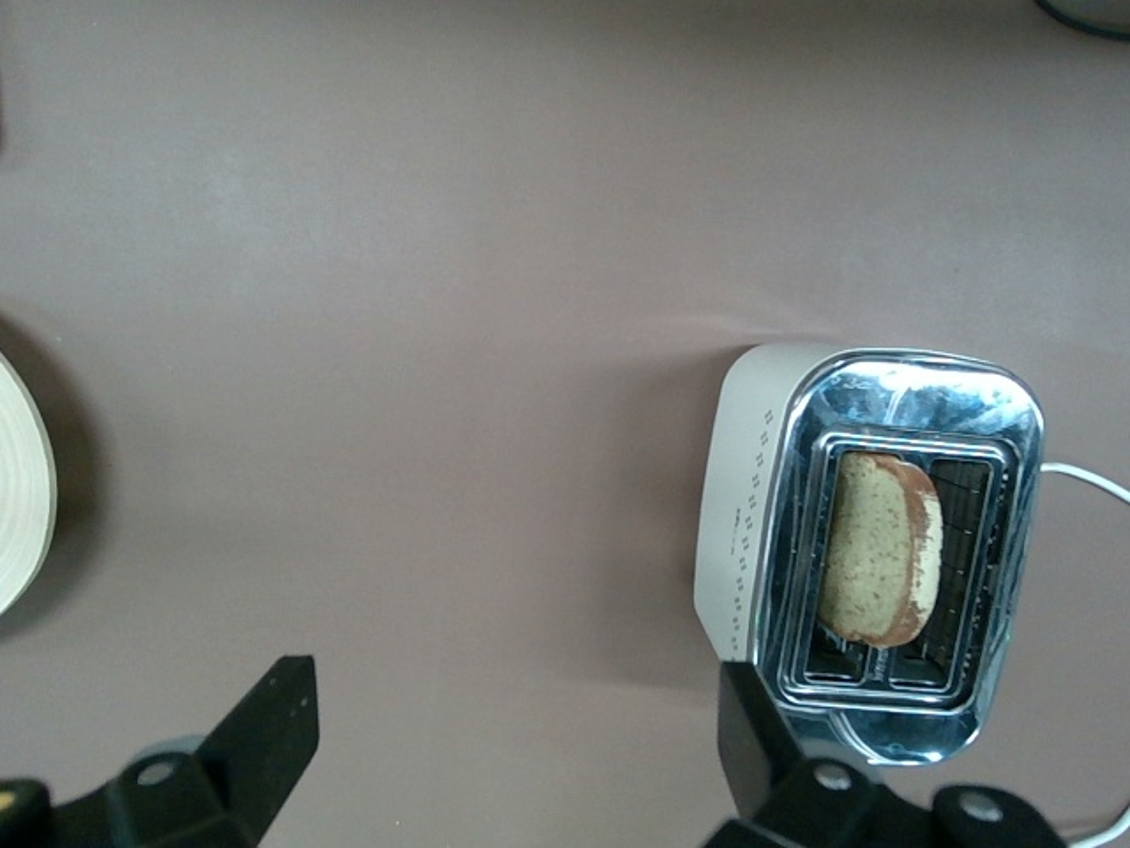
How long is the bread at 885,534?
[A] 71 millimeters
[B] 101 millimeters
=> [B] 101 millimeters
